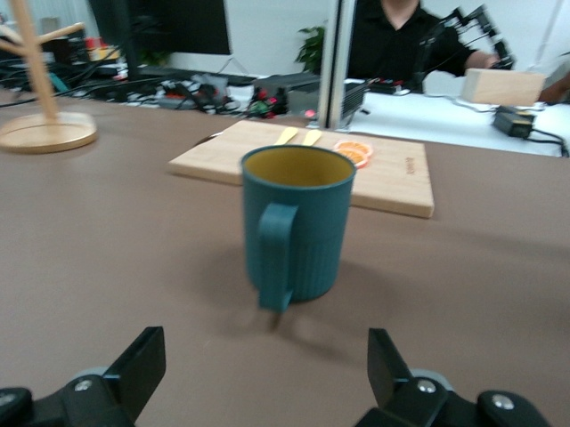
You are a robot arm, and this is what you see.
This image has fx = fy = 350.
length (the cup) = 118 mm.
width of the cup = 70 mm.
